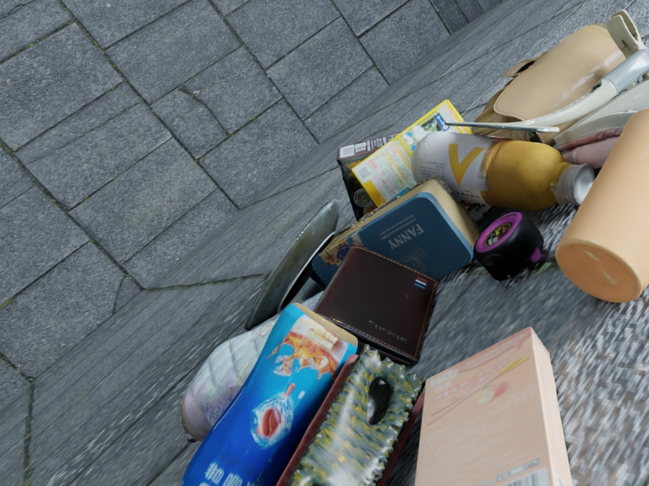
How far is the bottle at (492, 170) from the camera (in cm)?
60.8
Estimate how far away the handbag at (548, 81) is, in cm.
73.6
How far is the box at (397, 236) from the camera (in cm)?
63.7
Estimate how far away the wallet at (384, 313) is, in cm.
55.8
